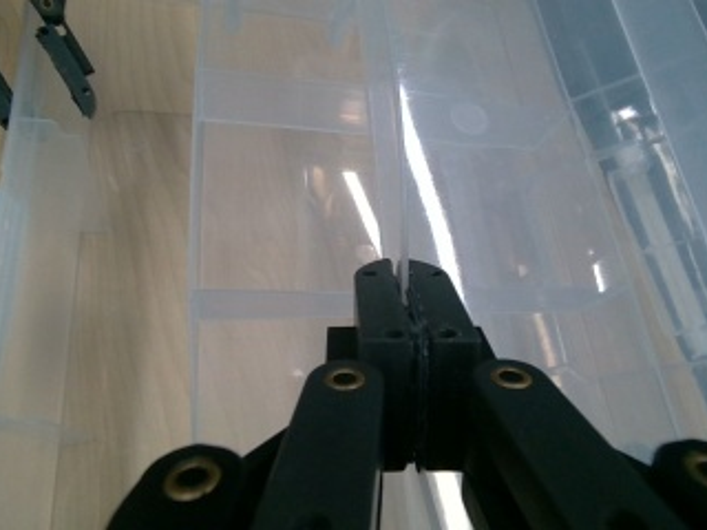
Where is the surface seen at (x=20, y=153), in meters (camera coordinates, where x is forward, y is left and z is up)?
(0.202, 0.140, 0.047)

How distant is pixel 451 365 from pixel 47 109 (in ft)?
0.811

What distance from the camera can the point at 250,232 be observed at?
1.001 ft

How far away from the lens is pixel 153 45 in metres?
0.353

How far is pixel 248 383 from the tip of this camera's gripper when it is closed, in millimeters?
174

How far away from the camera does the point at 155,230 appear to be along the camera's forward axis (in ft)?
0.982

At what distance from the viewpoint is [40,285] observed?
0.884 feet

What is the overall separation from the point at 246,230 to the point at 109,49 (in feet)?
0.568

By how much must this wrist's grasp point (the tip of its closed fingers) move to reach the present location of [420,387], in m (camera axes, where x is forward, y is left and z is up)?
(-0.032, -0.002, -0.014)

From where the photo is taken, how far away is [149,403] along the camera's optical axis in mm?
261

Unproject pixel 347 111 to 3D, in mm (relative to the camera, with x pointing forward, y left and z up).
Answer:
(357, 4, 114)

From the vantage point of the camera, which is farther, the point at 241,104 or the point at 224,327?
the point at 241,104

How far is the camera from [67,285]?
0.273 m

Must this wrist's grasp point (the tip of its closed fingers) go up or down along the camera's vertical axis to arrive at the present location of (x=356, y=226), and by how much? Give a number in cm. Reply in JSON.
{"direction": "up", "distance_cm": 3.2}

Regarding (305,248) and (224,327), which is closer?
(224,327)

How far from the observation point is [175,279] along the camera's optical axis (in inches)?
11.45

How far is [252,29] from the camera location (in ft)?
1.221

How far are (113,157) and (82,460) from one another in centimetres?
18.2

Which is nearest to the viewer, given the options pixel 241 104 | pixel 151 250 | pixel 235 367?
pixel 235 367

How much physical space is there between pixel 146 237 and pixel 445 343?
0.862 ft

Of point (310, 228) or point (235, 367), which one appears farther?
point (310, 228)

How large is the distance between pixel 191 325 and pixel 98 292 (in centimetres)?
5.7

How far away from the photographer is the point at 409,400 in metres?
0.080

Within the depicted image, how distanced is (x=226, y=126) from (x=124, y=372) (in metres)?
0.173

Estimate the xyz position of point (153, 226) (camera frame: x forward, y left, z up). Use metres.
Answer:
(0.300, 0.125, 0.024)

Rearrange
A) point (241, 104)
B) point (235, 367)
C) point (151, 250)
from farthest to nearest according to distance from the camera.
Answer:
point (241, 104), point (151, 250), point (235, 367)

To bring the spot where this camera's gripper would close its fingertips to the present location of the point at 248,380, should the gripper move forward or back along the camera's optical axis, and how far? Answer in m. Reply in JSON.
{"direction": "forward", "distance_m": 0.151}
